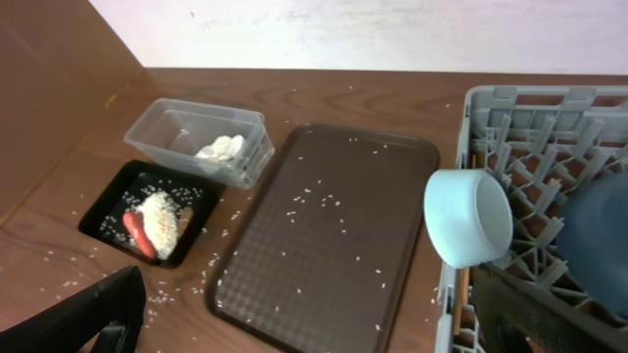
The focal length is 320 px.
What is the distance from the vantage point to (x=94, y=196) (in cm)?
75.6

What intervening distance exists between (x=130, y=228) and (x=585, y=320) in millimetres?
704

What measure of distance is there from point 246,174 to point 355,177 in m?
0.202

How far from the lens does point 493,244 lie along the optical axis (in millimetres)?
325

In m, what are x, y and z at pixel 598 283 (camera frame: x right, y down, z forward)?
(0.300, 0.114, 0.330)

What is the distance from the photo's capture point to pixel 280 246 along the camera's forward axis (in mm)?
545

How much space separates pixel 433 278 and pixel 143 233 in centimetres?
53.5

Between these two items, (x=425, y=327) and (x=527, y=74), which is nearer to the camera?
(x=425, y=327)

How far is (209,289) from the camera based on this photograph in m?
0.533

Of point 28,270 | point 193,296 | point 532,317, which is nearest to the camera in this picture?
point 532,317

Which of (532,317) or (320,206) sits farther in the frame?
(320,206)

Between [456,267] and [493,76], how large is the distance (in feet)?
2.159

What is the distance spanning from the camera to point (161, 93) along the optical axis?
93.7 cm

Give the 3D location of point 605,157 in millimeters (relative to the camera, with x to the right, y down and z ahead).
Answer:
(421, -25, 450)

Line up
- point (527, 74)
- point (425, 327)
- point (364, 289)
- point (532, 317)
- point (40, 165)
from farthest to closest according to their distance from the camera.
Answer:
point (40, 165), point (527, 74), point (364, 289), point (425, 327), point (532, 317)

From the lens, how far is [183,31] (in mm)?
857

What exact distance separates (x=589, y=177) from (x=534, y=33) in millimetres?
270

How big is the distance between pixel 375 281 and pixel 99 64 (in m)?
0.992

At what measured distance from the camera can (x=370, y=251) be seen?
1.625 feet

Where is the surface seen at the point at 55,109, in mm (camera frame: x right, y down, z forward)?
(-700, -180, 864)

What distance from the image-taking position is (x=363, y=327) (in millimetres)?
438

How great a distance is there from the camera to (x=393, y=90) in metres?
0.681

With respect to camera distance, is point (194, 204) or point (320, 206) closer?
point (320, 206)
